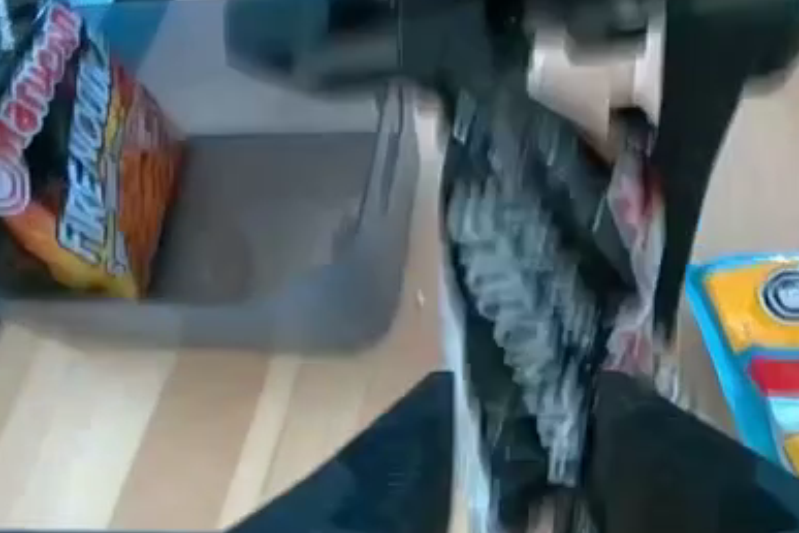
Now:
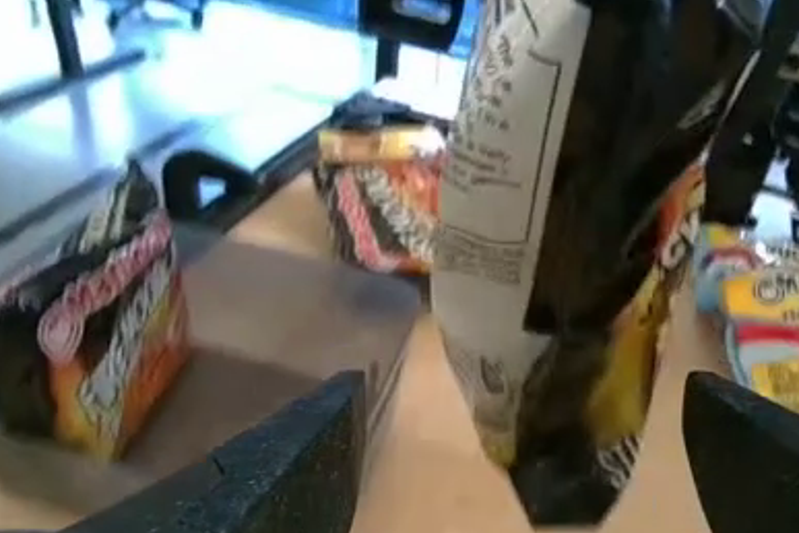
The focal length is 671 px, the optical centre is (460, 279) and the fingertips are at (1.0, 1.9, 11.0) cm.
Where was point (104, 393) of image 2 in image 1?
[90, 229]
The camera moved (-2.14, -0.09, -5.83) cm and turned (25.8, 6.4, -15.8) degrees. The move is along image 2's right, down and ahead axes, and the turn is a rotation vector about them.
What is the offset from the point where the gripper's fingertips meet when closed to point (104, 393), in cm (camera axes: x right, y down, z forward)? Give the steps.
Same point in image 1: (90, 229)
Lens distortion: small
Without the rotation = (90, 229) rotated by (-25.8, -6.4, 15.8) degrees = (-43, 421)
Parallax in x = -43 − 104 = -147 px
Pixels from centre = -43 − 460 = -503 px
Depth = (focal length × move right − pixels from centre × move ahead) ÷ parallax = (671 × (-2.14) − (-503) × (-5.83)) ÷ (-147) = (-1435.94 − 2932.49) ÷ (-147) = -4368.43 ÷ (-147) = 29.7 cm
Right of the camera ≈ -15.9 cm
Down from the camera ≈ 5.1 cm
Offset = (right, down, depth) − fingertips = (-15.9, 5.1, 29.7) − (1.0, 1.9, 11.0) = (-16.9, 3.2, 18.7) cm
Between the fingers? no
